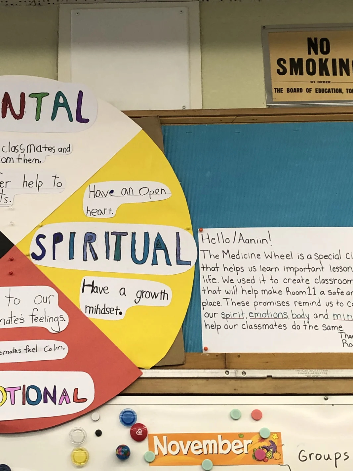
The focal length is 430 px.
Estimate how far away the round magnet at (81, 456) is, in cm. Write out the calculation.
Edge pixels: (80, 446), (80, 466)
True size: about 5.1 cm
Size in the image = 466 - 446 = 20 px
Distance from the camera = focal length * true size / size in the image = 430 * 5.1 / 20 = 109.7 cm
